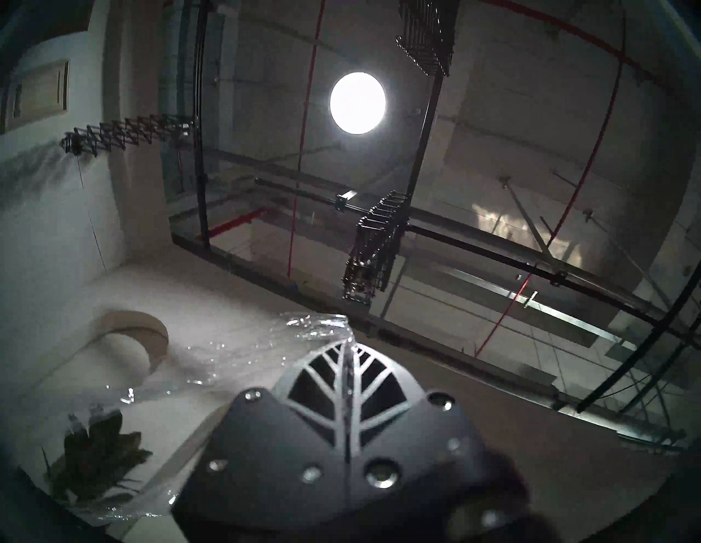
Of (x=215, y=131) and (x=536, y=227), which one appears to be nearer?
(x=536, y=227)

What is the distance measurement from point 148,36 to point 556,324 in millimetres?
5743

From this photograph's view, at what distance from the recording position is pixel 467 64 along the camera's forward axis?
2.048 m

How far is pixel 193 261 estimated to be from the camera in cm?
268.3

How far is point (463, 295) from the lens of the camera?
3.746 m

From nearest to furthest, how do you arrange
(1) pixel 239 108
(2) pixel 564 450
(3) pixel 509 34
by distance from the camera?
(2) pixel 564 450
(3) pixel 509 34
(1) pixel 239 108

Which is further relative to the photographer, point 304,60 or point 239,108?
point 239,108

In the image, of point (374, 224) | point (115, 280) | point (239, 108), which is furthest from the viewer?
point (239, 108)

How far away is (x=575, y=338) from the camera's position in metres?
3.384

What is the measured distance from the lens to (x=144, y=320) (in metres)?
2.025

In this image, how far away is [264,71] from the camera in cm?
254.5

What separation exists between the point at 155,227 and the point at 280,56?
2.175 metres

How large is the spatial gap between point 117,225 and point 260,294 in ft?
4.877

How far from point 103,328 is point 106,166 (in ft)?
4.463

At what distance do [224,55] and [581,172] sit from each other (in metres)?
3.794

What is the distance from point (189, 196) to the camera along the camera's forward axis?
384.3cm

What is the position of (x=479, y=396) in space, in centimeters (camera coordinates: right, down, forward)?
(102.6, 98.6, 192.2)

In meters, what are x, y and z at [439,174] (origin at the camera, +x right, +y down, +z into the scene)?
(0.941, -0.964, 2.630)

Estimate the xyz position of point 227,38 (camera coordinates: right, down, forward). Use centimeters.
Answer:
(-127.5, -246.3, 239.3)

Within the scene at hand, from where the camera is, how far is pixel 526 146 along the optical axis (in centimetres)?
219.7

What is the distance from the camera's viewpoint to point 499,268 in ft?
11.239

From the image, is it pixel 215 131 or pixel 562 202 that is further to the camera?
pixel 215 131

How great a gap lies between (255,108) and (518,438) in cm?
392.6
